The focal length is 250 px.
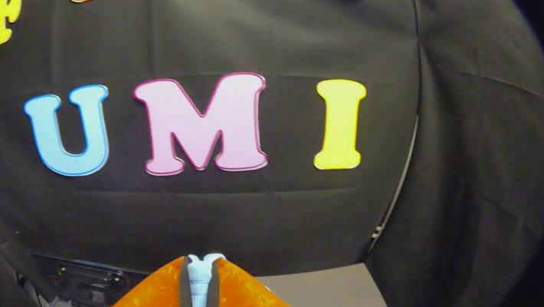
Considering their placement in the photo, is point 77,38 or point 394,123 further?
point 394,123

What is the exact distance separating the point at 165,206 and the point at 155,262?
28.6 cm

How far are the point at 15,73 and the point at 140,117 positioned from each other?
52.1 centimetres

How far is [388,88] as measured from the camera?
720 millimetres

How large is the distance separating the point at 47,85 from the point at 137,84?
31.8 centimetres

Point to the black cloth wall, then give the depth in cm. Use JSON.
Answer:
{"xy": [196, 37], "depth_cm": 57.1}

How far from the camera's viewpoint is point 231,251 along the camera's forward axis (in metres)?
0.79

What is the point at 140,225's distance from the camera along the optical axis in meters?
0.70

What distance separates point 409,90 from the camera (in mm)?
737

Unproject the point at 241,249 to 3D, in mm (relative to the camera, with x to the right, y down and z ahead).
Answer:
(-87, 374, 794)

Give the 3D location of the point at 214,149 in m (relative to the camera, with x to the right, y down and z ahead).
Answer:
(-0.155, -0.013, 0.674)

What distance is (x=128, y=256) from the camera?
73.2 centimetres

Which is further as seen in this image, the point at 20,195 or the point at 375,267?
the point at 375,267

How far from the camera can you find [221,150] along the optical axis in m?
0.68

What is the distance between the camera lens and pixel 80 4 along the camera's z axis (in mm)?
449

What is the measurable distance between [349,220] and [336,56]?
0.61 metres

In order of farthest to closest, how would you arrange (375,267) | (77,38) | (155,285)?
(375,267), (77,38), (155,285)

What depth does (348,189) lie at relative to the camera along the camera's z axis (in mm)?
794
